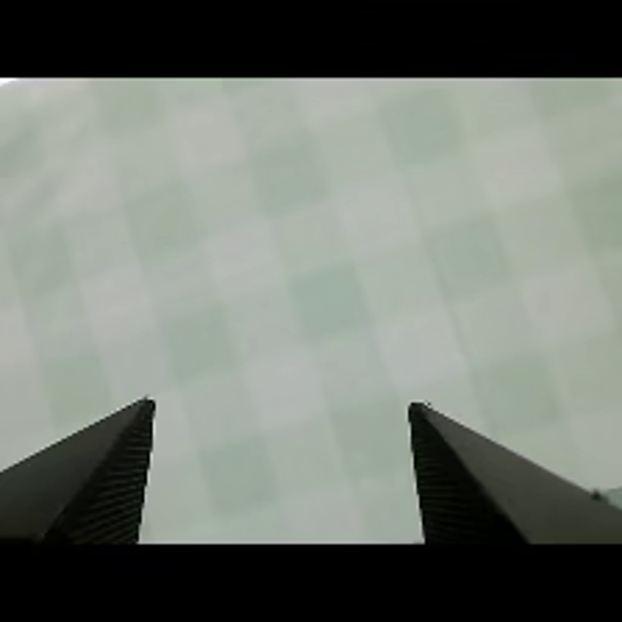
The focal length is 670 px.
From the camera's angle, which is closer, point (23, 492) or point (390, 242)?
point (23, 492)

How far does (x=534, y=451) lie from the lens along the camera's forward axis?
13.64 inches

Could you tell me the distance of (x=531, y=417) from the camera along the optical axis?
348mm

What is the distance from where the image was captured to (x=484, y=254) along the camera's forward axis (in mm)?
356

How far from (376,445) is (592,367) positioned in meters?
0.119

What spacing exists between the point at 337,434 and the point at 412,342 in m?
0.064

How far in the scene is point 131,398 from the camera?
38.4cm

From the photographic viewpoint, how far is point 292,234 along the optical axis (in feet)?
1.227

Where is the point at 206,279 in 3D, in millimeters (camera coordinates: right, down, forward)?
(-47, -24, 381)

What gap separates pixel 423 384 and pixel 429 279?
57mm

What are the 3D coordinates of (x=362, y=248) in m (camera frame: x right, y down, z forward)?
(0.040, -0.040, 0.367)

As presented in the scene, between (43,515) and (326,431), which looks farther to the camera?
(326,431)

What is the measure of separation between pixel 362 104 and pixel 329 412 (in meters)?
0.173

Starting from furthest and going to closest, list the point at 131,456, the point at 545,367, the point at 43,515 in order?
the point at 545,367 → the point at 131,456 → the point at 43,515

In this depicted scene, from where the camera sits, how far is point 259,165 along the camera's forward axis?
38.0 centimetres

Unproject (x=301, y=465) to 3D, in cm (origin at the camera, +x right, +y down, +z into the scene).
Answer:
(0.6, 7.9, 36.6)

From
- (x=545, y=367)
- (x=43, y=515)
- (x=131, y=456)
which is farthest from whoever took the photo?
(x=545, y=367)

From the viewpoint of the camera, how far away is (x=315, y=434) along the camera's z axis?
1.199 feet

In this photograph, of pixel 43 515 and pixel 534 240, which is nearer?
pixel 43 515

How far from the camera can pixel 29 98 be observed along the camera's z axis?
1.330ft

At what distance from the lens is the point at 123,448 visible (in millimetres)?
105

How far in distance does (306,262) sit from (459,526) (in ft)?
0.925

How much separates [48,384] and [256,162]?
0.584 ft
